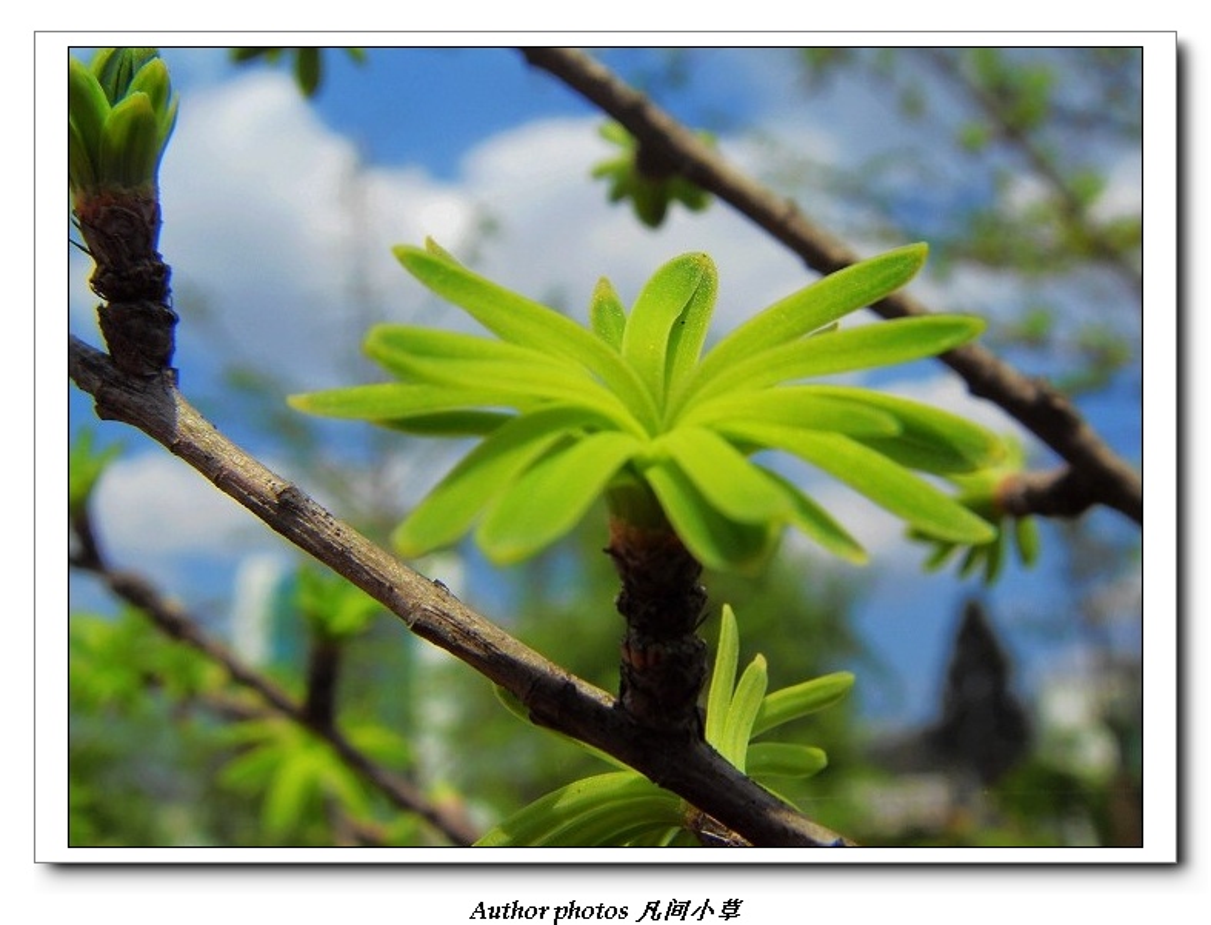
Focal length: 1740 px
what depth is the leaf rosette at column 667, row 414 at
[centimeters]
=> 10.1
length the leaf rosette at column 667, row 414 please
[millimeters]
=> 39
